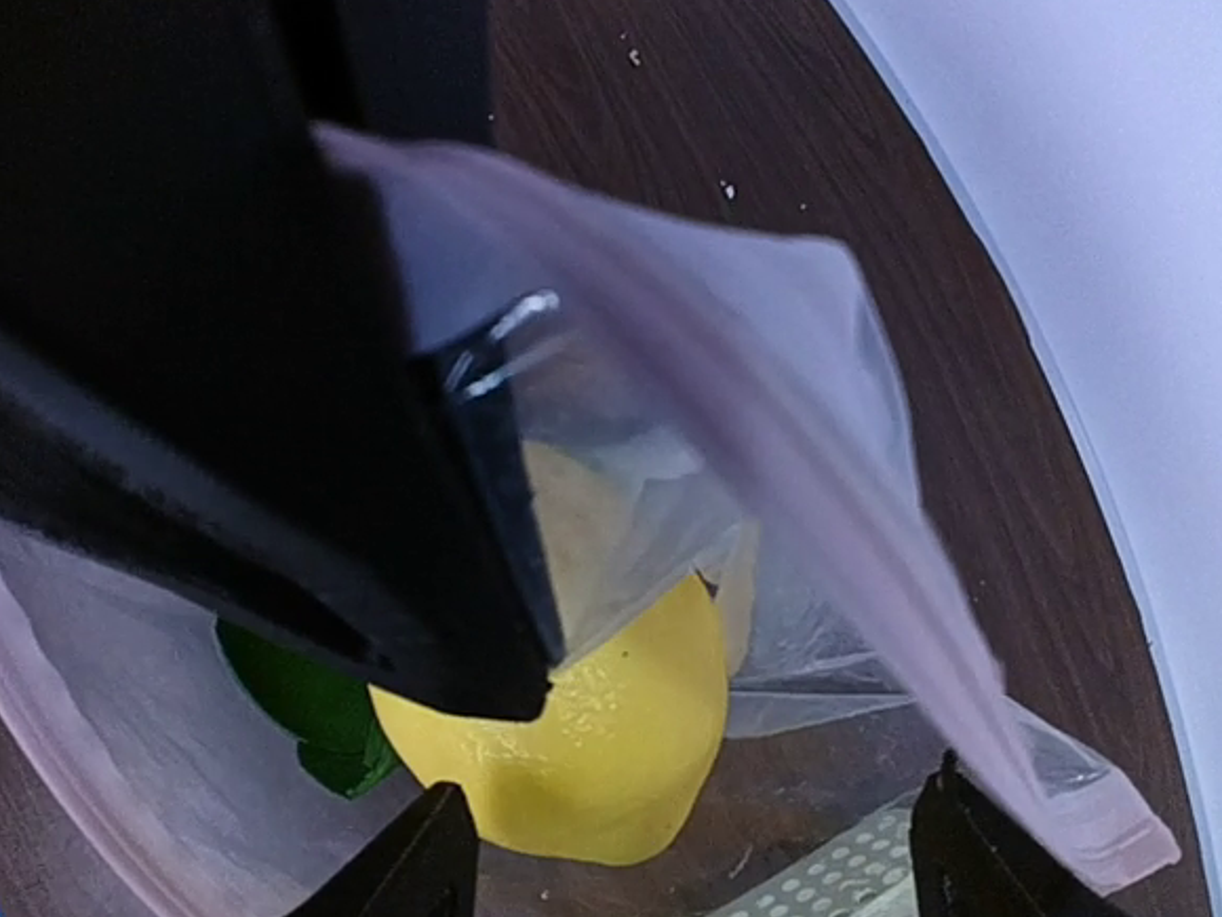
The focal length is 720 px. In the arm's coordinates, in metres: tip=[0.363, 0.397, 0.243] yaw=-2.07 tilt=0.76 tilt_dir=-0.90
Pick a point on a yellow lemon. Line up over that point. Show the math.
Yellow lemon: at (590, 783)
Spot straight below the gripper: (634, 779)
Error right in the image ≈ -0.008 m
Error up in the image ≈ 0.000 m
Image right, in the arm's axes = (cos(yaw), sin(yaw)) = (cos(-2.07), sin(-2.07)) = (-0.479, -0.878)
Image up, in the arm's axes = (-sin(yaw), cos(yaw)) = (0.878, -0.479)
Move = error right · image right + error up · image up = -0.008 · (-0.479, -0.878) + 0.000 · (0.878, -0.479) = (0.004, 0.007) m
New position = tip + move = (0.363, 0.397) + (0.004, 0.007) = (0.367, 0.404) m
Length of the move = √(0.004² + 0.007²) = 0.008 m
Already lined up (within 0.02 m)? 0.008 < 0.02, so yes
